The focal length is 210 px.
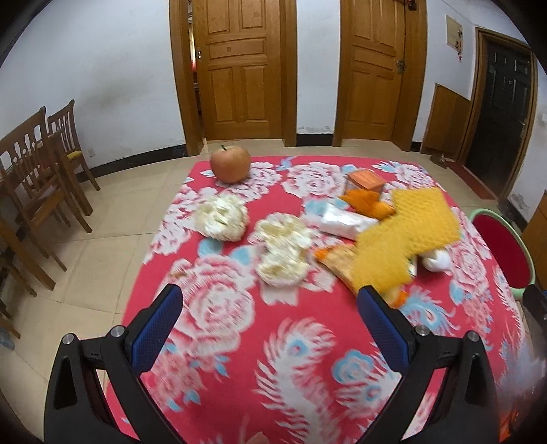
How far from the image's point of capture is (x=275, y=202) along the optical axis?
12.27 inches

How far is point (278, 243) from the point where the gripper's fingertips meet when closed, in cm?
7.6

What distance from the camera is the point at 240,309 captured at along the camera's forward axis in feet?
0.62

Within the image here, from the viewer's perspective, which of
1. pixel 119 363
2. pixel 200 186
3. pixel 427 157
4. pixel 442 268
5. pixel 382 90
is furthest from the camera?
pixel 427 157

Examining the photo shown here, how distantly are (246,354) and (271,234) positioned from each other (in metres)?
0.12

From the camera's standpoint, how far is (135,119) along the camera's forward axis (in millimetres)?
1399

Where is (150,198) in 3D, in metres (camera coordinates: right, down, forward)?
(-0.851, -0.194, 1.308)

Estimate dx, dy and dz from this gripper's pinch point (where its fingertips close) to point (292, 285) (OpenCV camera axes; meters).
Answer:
(0.022, 0.026, 0.078)

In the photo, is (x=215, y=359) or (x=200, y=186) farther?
(x=200, y=186)

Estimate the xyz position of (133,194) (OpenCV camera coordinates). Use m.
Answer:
(-1.070, -0.250, 1.370)

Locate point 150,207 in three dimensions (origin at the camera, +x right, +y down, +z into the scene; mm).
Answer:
(-806, -126, 1239)

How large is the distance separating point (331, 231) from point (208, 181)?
9.32 inches

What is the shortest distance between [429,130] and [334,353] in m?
2.59

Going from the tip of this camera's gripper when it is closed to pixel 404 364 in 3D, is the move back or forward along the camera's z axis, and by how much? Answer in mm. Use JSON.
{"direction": "back", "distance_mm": 77}

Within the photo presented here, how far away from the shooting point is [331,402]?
0.395ft

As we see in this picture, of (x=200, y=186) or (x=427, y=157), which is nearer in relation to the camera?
(x=200, y=186)

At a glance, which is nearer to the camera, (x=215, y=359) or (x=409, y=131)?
(x=215, y=359)

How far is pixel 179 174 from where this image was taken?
1.53m

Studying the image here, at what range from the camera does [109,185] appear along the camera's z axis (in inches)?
59.45

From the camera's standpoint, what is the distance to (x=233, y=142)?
6.295 ft

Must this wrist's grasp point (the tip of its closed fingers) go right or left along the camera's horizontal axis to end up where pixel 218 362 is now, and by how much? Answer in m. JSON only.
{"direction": "left", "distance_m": 0.045}

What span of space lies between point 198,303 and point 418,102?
2.43 m

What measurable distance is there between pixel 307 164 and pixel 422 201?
0.800 feet

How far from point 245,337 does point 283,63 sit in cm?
185.6

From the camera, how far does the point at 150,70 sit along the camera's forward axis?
1128 millimetres

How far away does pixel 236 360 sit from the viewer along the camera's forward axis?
152 millimetres

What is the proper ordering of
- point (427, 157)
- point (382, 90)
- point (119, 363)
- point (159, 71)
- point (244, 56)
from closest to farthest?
point (119, 363) < point (159, 71) < point (244, 56) < point (382, 90) < point (427, 157)
